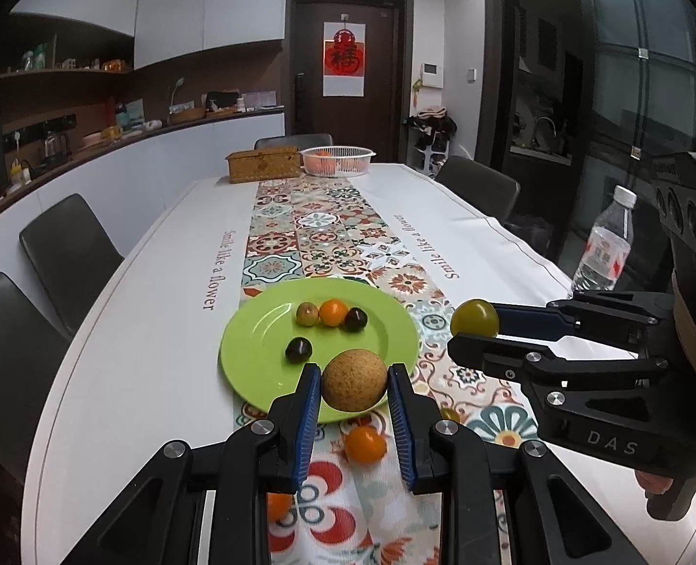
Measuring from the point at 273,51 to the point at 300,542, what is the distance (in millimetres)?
2327

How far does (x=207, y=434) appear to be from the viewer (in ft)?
0.747

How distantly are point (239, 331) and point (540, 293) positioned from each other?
0.456 metres

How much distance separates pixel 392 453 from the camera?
22.1 cm

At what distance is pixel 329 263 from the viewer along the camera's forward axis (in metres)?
0.482

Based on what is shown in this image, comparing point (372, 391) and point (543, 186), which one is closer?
point (372, 391)

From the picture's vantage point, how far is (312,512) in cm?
17.7

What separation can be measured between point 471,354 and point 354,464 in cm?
15.4

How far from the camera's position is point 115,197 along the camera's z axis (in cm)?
104.5

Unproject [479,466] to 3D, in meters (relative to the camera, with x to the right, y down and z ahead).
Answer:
(0.032, 0.045, 0.058)

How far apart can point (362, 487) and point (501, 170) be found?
206.5 centimetres

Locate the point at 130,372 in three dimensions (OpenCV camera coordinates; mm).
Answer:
(-266, 105, 279)

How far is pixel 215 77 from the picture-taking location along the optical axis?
5.085ft

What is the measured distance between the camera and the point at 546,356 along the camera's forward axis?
0.102 metres

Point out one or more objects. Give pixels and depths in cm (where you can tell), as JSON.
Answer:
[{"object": "white basket", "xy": [338, 160], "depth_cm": 91.5}, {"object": "wicker box", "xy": [262, 162], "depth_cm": 91.5}, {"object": "green plate", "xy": [256, 355], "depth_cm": 30.3}, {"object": "water bottle", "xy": [604, 248]}, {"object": "tan round fruit", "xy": [354, 380], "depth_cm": 10.6}]

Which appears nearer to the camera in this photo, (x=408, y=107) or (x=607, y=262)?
(x=607, y=262)

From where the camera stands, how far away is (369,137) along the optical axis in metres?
2.243

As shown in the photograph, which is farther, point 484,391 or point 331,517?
point 484,391
